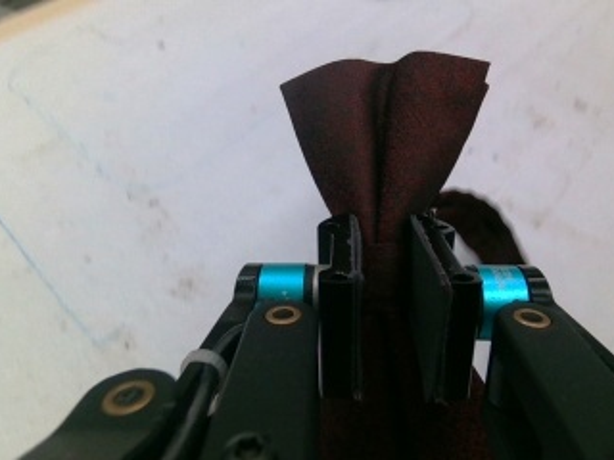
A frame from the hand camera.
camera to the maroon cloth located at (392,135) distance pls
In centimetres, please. I'd say 10.8 cm.
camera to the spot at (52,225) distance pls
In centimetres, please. I'd say 22.3 cm.
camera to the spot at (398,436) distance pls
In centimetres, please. I'd say 9.2 cm.
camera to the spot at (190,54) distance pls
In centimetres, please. I'd say 29.5 cm.
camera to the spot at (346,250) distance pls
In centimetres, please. I'd say 9.0 cm.
